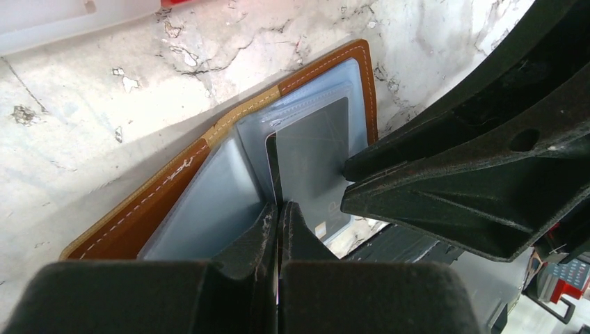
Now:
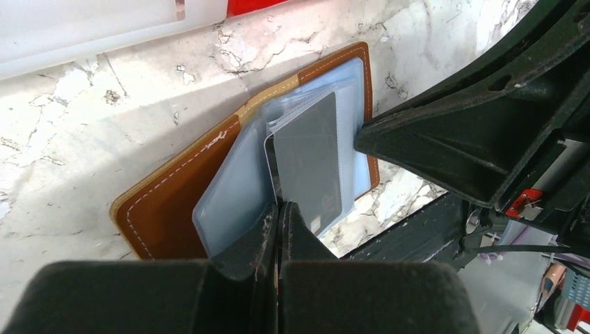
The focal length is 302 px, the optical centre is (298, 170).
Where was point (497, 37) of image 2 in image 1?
[495, 19]
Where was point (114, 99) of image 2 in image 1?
[27, 116]
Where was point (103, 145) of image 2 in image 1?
[20, 176]
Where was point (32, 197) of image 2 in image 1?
out of view
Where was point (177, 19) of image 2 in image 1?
[87, 11]
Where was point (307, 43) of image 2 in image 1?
[281, 33]
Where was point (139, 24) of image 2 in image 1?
[22, 19]
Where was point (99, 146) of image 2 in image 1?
[13, 178]
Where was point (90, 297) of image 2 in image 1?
on the gripper
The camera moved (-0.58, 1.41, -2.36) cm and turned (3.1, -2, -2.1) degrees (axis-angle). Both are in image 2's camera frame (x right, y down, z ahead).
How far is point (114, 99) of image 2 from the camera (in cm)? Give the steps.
Same point in image 1: (27, 116)
Lens distortion: small
Without the rotation = (27, 116) rotated by (-3.1, 2, 2.1) degrees = (49, 125)
Shift in x = 49 − 114 = -65 px
Pixels from centre = 49 − 298 = -249 px
Depth = (focal length × move right − pixels from centre × move ahead) / shift = (302 × (-0.58) − (-249) × (-2.36)) / (-65) = (-175.16 − 587.64) / (-65) = -762.8 / (-65) = 11.7 cm
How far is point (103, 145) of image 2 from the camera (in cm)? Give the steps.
Same point in image 1: (20, 176)
Lens distortion: small
Without the rotation = (20, 176) rotated by (-3.1, 2, 2.1) degrees = (38, 182)
Shift in x = 38 − 103 = -65 px
Pixels from centre = 38 − 298 = -260 px
Depth = (focal length × move right − pixels from centre × move ahead) / shift = (302 × (-0.58) − (-260) × (-2.36)) / (-65) = (-175.16 − 613.6) / (-65) = -788.76 / (-65) = 12.1 cm
